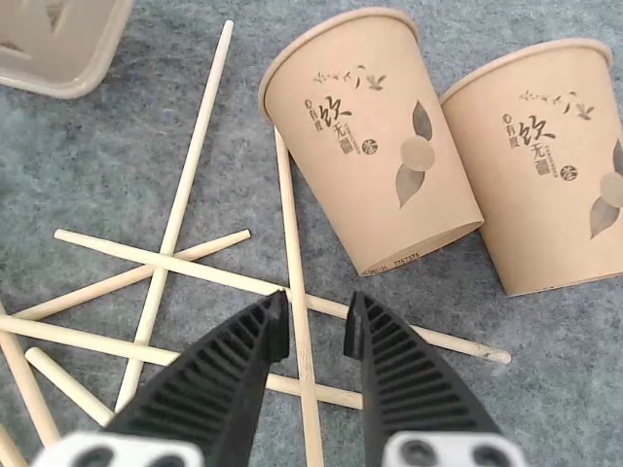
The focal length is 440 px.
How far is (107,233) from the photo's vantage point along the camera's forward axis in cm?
19.7

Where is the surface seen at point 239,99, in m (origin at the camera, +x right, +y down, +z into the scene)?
(-0.043, -0.071, 0.233)

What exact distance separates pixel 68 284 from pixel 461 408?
16.8cm

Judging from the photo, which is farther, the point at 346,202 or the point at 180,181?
the point at 180,181

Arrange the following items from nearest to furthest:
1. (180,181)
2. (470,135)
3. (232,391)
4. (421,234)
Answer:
(232,391) → (421,234) → (470,135) → (180,181)

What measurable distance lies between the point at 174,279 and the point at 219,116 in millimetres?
89

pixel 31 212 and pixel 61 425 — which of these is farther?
pixel 31 212

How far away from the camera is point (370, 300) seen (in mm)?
131

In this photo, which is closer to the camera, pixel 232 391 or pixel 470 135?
pixel 232 391

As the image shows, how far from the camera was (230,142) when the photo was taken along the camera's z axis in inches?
8.73

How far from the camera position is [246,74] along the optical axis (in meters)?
0.241

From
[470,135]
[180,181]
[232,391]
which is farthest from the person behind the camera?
[180,181]

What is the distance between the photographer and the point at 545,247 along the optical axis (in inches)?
6.37

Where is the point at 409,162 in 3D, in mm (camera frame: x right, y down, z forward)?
(31, -25, 156)

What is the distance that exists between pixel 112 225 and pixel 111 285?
2.9 cm

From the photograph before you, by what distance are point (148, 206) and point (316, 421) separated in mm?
121

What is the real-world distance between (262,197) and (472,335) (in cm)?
11.4

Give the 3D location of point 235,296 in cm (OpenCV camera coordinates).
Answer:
(-3.8, 2.7, 19.2)

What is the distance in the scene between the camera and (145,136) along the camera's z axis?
219mm

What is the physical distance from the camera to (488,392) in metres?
0.183

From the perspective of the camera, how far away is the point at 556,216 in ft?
0.524

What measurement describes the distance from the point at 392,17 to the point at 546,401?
0.167 meters

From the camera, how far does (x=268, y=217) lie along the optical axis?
0.207 m
